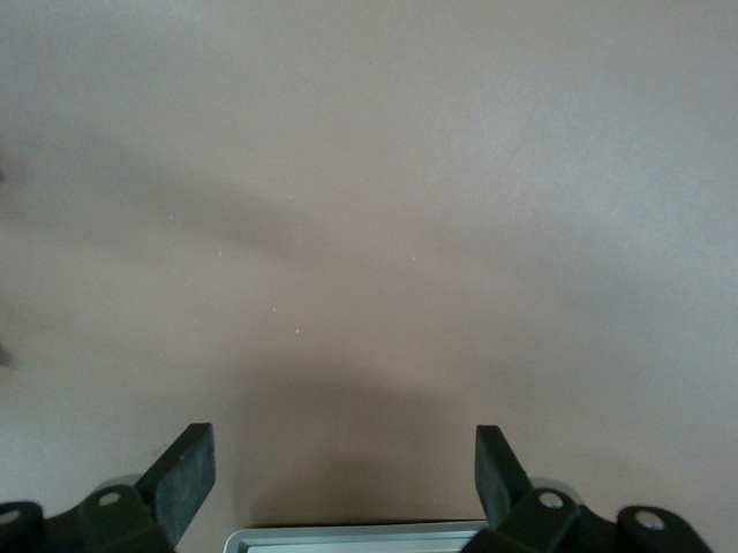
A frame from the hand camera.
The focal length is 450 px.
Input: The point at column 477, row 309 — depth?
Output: 0.362 m
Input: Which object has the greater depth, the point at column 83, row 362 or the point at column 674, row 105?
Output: the point at column 83, row 362
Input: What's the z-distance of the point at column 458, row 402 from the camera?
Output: 0.394 m
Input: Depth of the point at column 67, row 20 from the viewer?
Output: 0.279 m
